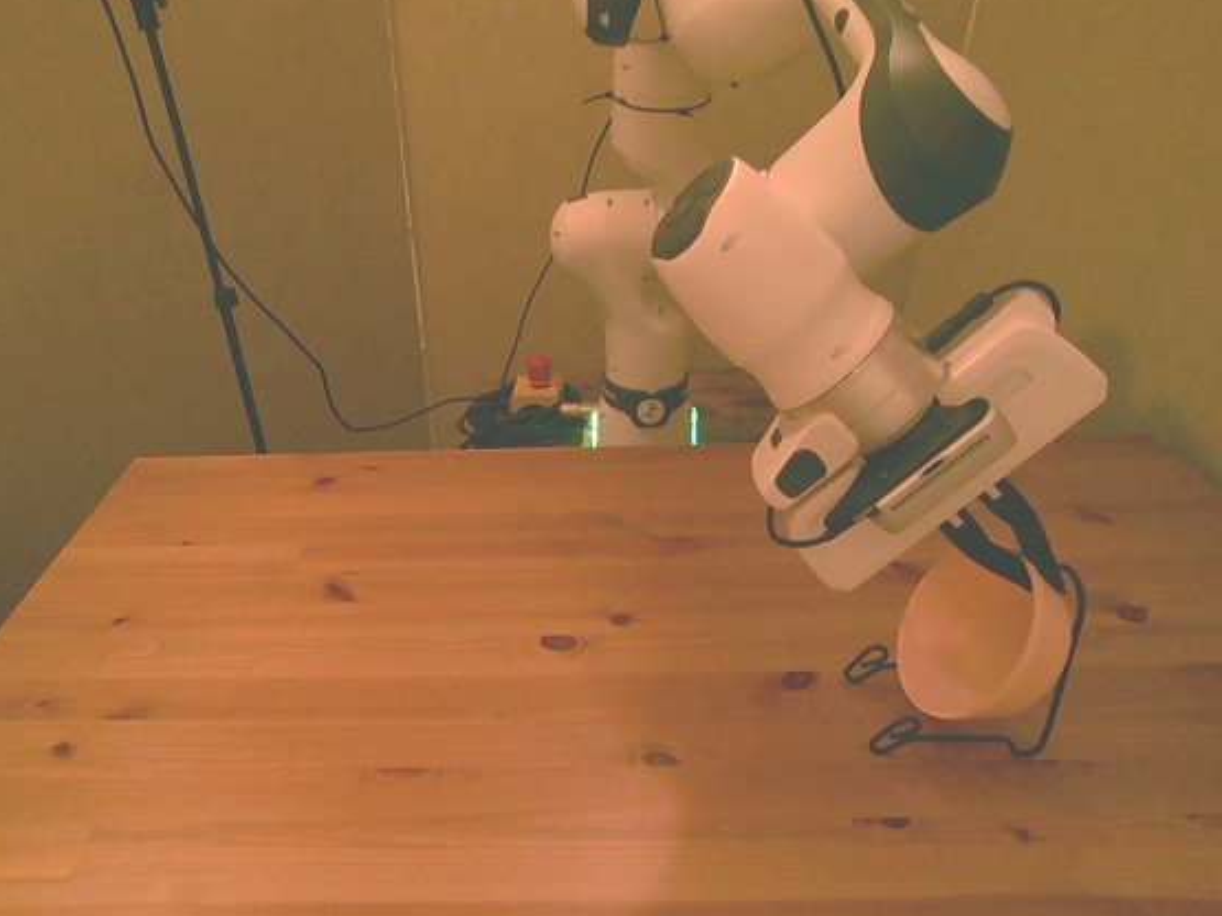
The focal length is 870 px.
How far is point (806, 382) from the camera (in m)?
0.50
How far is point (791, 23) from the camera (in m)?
0.61
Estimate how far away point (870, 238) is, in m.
0.52
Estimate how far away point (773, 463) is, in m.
0.54
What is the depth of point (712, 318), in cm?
50.0
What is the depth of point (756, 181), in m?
0.48
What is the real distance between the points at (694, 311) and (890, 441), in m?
0.14
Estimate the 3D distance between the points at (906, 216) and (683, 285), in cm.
13.4
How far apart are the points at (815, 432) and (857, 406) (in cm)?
2.8
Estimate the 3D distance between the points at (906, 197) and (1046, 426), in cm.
15.7
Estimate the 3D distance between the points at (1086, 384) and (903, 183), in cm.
15.5
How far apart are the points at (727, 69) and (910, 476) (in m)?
0.35
